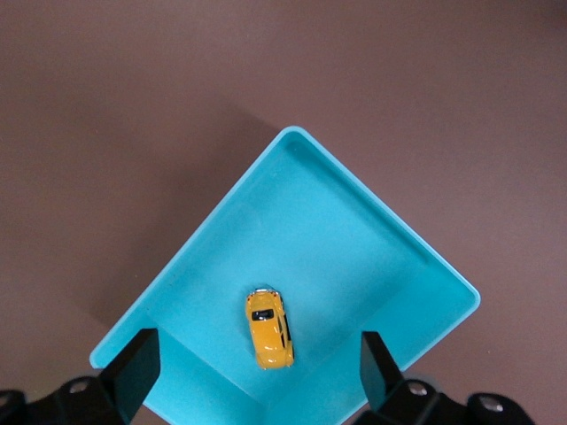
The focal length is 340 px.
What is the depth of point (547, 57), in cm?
34.5
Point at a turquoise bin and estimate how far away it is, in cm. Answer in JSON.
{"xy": [336, 239], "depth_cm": 39.5}
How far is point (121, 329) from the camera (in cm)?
31.0
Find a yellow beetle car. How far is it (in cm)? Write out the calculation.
Location: (270, 328)
Edges: (260, 290), (278, 368)
Span in the image = √((278 - 260)² + (368 - 290)²) = 80 px
Real span ≈ 9.7 cm
Depth = focal length × real span / span in the image = 340 × 9.7 / 80 = 41.2 cm
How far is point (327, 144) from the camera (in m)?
0.376
